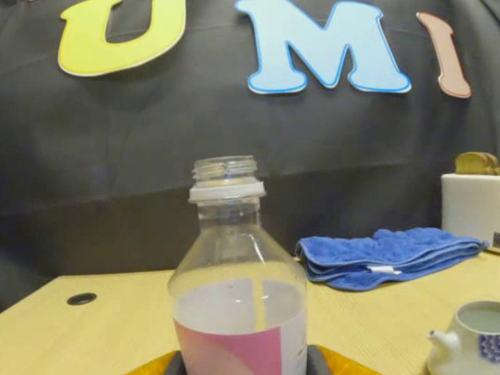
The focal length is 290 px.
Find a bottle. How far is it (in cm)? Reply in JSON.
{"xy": [240, 282], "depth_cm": 10.3}
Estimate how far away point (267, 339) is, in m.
0.101
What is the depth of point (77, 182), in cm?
53.1
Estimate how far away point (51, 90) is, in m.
0.488
